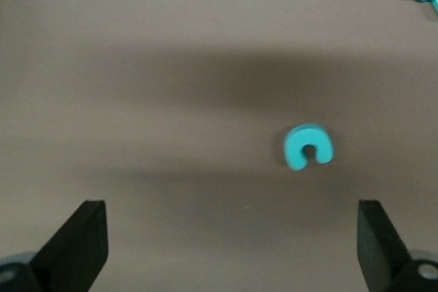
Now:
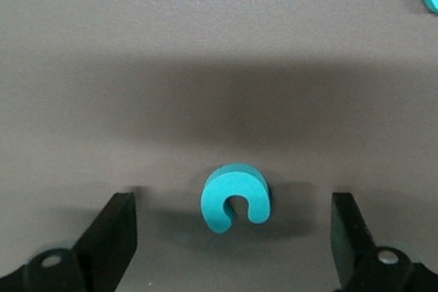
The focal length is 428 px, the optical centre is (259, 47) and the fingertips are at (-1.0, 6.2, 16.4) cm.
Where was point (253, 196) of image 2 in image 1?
[320, 145]
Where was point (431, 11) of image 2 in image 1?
out of view
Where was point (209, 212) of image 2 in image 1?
[290, 156]
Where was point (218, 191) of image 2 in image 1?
[296, 142]
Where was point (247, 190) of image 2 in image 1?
[316, 141]
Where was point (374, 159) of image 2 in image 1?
[401, 120]
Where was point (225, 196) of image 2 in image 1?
[301, 145]
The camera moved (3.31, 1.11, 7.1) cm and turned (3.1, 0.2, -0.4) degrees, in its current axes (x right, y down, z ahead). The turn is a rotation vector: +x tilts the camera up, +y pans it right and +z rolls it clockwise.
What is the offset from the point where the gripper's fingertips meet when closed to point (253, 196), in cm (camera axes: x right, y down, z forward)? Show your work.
In image 1: (320, 145)
Lens distortion: small
Without the rotation = (320, 145) rotated by (-3.1, -0.2, 0.4) degrees = (319, 170)
Disparity in x = 319 - 253 = 66 px
Pixels from centre = 319 - 259 = 60 px
Depth = (focal length * move right - pixels from centre * move ahead) / disparity = (428 * 3.31 - 60 * 7.1) / 66 = (1416.68 - 426) / 66 = 990.68 / 66 = 15.0 cm
Right of the camera = (x - centre x) * depth / focal length = (253 - 259) * 15.0 / 428 = -0.2 cm
Down from the camera = (y - centre y) * depth / focal length = (196 - 47) * 15.0 / 428 = 5.2 cm
From the fingertips = (right, down, depth) - fingertips = (-0.2, 5.2, 15.0) - (-1.0, 6.2, 16.4) = (0.8, -1.0, -1.4) cm
If I closed now, would that point be between the fingertips? maybe
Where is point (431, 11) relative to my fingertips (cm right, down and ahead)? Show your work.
In image 1: out of view, so can't triangulate
Depth ≈ 15.3 cm
Right of the camera = (x - centre x) * depth / focal length = (431 - 259) * 15.3 / 428 = 6.1 cm
Down from the camera = (y - centre y) * depth / focal length = (11 - 47) * 15.3 / 428 = -1.3 cm
From the fingertips = (right, down, depth) - fingertips = (6.1, -1.3, 15.3) - (-1.0, 6.2, 16.4) = (7.1, -7.5, -1.1) cm
If I closed now, would that point be between the fingertips? no
